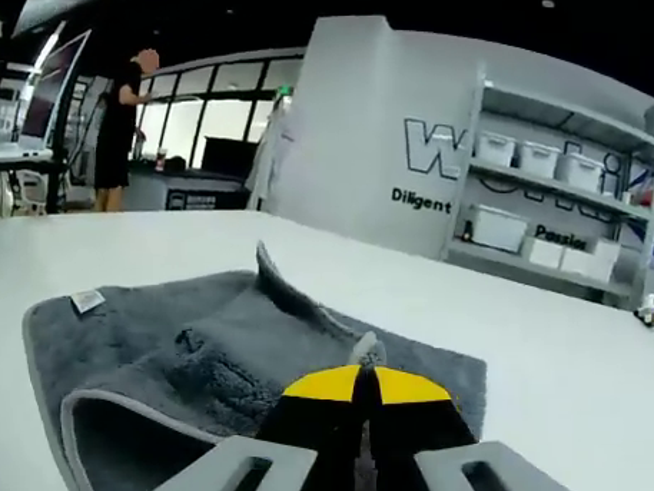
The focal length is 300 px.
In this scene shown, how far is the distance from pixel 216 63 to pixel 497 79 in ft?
13.489

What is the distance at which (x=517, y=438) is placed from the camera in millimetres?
174

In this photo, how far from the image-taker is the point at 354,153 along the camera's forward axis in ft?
8.509

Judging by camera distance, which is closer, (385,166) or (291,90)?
(385,166)

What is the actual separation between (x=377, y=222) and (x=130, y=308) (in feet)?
8.200

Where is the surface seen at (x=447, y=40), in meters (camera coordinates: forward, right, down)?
(2.200, 1.084, -1.923)

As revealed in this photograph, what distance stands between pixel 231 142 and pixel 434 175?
106.68 inches

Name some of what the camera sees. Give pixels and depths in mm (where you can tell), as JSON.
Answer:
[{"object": "towel", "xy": [171, 352], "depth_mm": 200}, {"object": "label", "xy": [88, 299]}, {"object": "raised ridge", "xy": [299, 295]}, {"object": "person", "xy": [120, 130]}]

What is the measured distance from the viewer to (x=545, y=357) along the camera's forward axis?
0.322m

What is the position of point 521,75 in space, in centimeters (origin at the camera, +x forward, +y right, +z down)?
(197.2, 170.5, -152.0)

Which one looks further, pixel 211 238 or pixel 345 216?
pixel 345 216

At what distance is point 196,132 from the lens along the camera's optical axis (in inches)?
167.90

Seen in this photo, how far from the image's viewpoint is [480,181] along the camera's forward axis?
2223 millimetres

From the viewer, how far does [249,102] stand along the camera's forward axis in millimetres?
3791

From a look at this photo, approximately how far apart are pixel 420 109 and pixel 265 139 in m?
1.388

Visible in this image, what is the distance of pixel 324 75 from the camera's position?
2.528 metres

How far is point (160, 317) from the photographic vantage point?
25.2 centimetres

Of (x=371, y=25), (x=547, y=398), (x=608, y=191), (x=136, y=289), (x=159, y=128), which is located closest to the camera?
(x=547, y=398)
